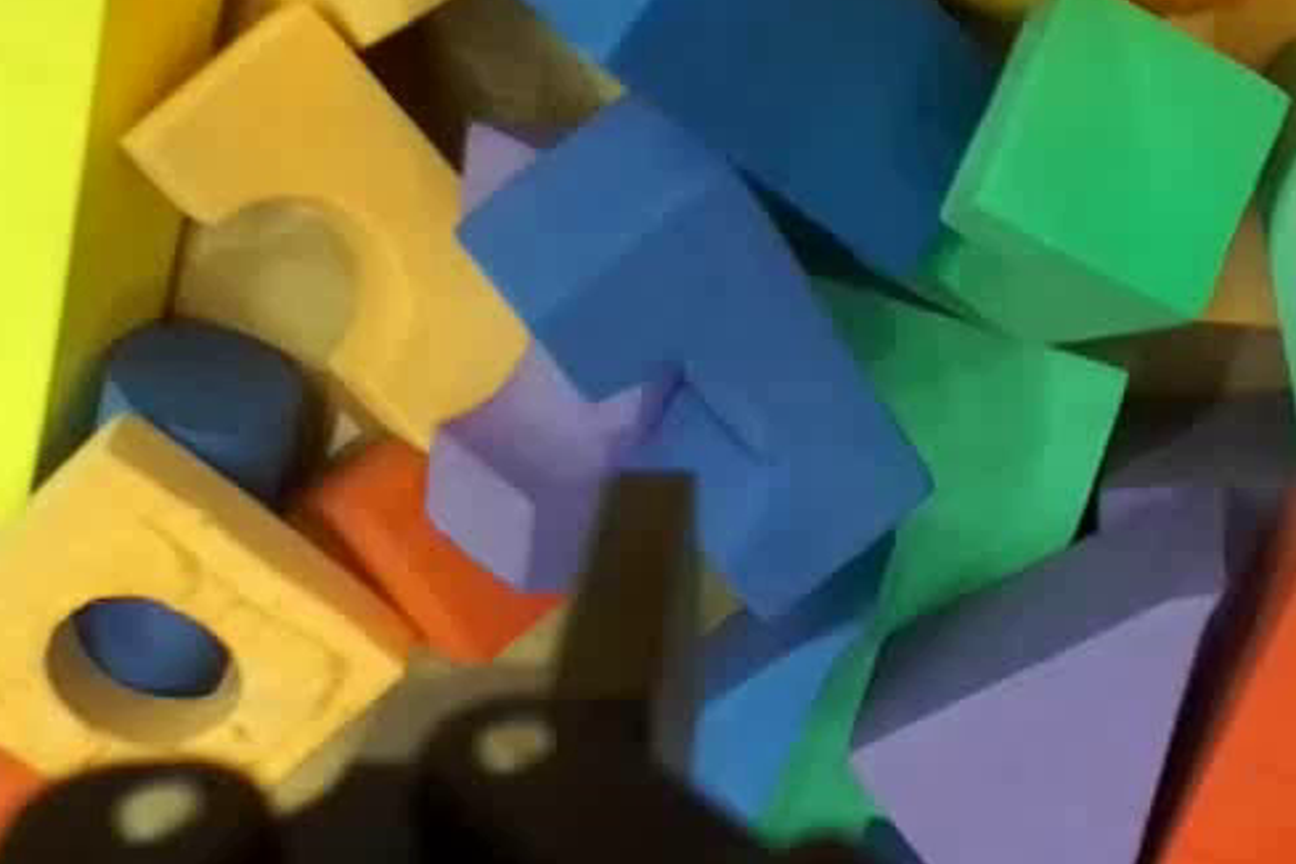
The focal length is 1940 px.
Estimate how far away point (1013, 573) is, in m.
0.345
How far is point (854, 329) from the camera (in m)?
0.326
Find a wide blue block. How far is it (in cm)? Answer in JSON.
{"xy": [632, 255], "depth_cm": 27.6}
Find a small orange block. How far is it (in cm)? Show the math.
Position in the image: (361, 507)
Edge pixels: (337, 464), (513, 640)
Apparent size = sqrt((513 - 337)^2 + (640 - 464)^2) = 249 px
True size: about 5.0 cm
Distance = focal length * true size / apparent size = 1940 * 5.0 / 249 = 39.0 cm
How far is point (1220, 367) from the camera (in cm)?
35.7
